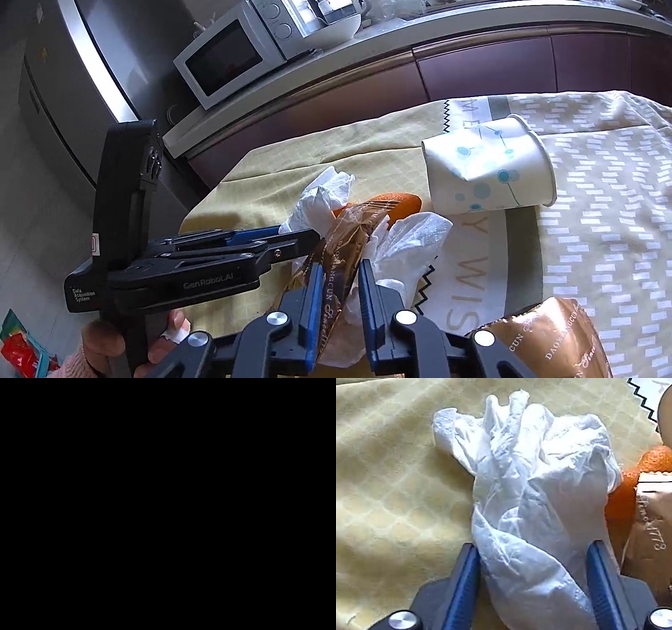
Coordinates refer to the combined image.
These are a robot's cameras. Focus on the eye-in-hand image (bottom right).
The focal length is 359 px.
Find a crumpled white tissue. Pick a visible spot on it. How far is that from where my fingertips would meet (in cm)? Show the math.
Where the fingertips would meet: pixel (531, 556), depth ≈ 13.1 cm
Crumpled white tissue: pixel (540, 493), depth ≈ 11.4 cm
Forward = object depth − fingertip depth = 11.4 − 13.1 = -1.7 cm
Right of the fingertips ≈ 0.3 cm
Down from the fingertips ≈ -2.5 cm
Straight-line distance = √(forward² + right² + down²) = √((-1.7)² + 0.3² + (-2.5)²) = 3.0 cm
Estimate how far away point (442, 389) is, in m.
0.171
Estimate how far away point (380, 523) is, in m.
0.123
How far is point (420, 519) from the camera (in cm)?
13.0
